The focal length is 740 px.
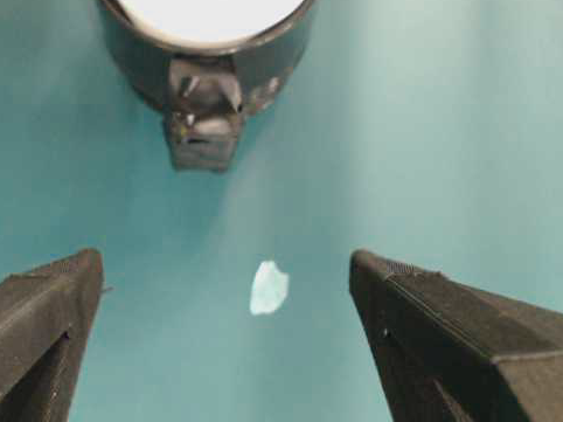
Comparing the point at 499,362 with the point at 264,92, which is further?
the point at 264,92

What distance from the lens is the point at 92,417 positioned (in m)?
0.242

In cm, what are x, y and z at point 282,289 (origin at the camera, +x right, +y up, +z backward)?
(0.0, -2.7, -25.8)

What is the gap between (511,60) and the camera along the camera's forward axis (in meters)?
0.286

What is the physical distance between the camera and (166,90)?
205 mm

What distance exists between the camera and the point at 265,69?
0.773 feet

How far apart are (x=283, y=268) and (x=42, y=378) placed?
0.134m

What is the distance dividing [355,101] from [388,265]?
14.0 centimetres

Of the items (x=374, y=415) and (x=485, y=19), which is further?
(x=485, y=19)

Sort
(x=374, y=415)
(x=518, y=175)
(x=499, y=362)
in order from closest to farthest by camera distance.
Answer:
1. (x=499, y=362)
2. (x=374, y=415)
3. (x=518, y=175)

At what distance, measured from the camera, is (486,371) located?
3.95 inches

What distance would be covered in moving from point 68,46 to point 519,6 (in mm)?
171

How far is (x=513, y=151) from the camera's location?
27.7cm

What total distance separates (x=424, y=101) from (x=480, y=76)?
2.4 centimetres

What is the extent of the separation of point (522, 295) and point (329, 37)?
11.7 cm

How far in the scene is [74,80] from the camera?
26.8 cm

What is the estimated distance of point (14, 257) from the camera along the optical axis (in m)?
0.251

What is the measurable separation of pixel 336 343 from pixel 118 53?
12.1 cm

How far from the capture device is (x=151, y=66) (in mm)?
229

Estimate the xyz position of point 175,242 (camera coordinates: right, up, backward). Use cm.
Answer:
(-3.7, -1.1, -25.8)

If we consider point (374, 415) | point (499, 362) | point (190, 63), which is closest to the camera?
point (499, 362)

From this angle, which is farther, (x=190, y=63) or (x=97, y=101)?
(x=97, y=101)

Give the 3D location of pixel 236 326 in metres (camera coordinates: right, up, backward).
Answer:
(-0.015, -0.040, -0.254)
